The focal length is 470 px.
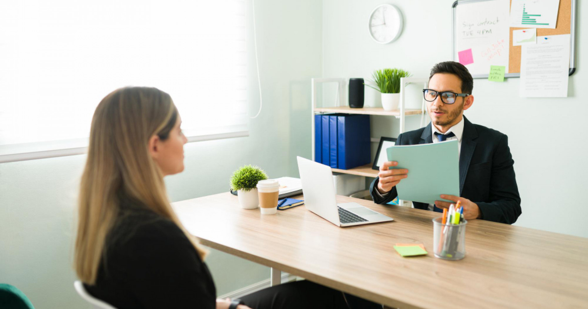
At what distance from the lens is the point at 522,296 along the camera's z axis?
1.12 meters

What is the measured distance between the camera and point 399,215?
1.85 meters

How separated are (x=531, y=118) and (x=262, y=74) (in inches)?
64.0

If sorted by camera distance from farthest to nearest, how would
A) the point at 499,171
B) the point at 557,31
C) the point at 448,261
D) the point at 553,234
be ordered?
the point at 557,31 → the point at 499,171 → the point at 553,234 → the point at 448,261

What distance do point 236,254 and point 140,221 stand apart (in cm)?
55

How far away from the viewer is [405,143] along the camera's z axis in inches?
88.0

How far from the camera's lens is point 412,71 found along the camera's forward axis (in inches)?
117

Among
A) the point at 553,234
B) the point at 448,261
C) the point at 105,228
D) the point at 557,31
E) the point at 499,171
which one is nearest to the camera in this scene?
the point at 105,228

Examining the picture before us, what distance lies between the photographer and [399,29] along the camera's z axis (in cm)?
299

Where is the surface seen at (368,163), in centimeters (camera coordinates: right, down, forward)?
(51, 6, 319)

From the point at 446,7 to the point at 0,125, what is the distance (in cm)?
242

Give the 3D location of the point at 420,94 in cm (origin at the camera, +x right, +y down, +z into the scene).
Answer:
(79, -38, 292)

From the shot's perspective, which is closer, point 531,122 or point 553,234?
point 553,234

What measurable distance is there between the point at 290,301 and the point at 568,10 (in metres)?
1.99

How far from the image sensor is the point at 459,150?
6.82 feet

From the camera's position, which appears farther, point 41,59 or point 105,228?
point 41,59

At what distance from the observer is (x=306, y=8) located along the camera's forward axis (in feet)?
10.8

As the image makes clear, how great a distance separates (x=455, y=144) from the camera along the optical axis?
1.60m

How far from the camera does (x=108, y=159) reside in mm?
1062

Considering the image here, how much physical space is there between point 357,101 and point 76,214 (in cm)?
214

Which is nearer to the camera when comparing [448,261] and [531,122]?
[448,261]

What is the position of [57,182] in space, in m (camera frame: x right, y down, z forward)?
(-1.13, 0.13, 2.22)

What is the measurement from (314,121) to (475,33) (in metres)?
1.09
